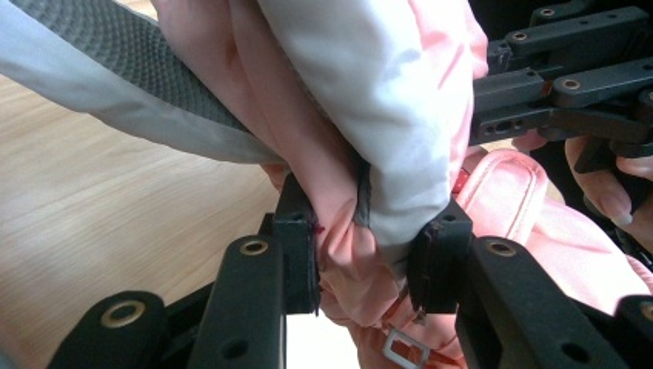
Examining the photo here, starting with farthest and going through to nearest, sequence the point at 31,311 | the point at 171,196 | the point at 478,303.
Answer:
the point at 171,196 > the point at 31,311 > the point at 478,303

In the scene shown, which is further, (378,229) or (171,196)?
(171,196)

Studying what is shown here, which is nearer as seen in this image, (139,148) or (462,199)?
(462,199)

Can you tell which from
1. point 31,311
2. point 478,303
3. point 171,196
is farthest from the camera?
point 171,196

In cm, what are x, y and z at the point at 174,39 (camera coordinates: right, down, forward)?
(-3.6, -3.5, 7.9)

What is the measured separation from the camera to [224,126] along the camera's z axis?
0.09m

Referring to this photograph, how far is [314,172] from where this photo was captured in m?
0.08

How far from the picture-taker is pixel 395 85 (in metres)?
0.06

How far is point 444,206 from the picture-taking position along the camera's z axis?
8.0cm

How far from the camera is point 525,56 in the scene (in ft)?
0.42

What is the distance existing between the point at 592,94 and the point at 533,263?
0.07 metres

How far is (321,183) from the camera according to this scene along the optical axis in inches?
3.21

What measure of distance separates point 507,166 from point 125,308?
0.12m

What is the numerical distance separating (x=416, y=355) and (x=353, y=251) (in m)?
0.04

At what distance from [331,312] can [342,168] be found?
0.06 metres

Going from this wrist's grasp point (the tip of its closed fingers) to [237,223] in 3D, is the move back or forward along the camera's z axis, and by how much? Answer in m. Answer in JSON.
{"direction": "forward", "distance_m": 0.137}

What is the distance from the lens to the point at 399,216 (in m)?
0.08

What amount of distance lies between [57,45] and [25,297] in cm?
18.6

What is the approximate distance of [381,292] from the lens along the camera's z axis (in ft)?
0.30

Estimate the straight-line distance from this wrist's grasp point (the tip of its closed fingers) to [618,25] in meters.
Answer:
0.12

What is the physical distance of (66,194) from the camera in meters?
0.21

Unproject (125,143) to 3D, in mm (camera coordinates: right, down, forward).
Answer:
(-144, -30, 238)

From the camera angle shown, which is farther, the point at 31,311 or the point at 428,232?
the point at 31,311

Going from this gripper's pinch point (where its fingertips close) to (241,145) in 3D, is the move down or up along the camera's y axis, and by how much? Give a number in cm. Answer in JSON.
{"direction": "up", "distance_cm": 1.8}

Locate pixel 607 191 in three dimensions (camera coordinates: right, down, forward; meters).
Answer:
(0.125, 0.003, 0.148)

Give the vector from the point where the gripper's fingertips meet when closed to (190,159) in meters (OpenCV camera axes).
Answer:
(-0.113, -0.027, 0.140)

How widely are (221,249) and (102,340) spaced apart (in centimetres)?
19.3
